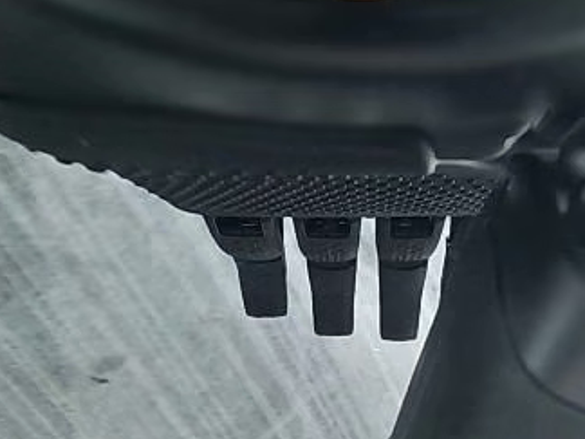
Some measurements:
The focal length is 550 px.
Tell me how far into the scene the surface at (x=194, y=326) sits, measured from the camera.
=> About 64.6 cm.
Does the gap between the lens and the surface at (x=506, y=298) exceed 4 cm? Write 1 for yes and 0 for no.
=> 1
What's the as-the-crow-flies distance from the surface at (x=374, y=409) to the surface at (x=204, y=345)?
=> Just about 30.0 cm.
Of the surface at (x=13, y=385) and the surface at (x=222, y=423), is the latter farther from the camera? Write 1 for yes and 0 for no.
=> 1
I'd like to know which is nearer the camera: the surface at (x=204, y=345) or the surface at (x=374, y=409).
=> The surface at (x=204, y=345) is in front.
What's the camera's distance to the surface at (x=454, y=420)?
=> The surface at (x=454, y=420) sits about 6.2 cm away.
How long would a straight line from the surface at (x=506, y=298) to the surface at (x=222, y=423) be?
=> I'd say 64.2 cm.
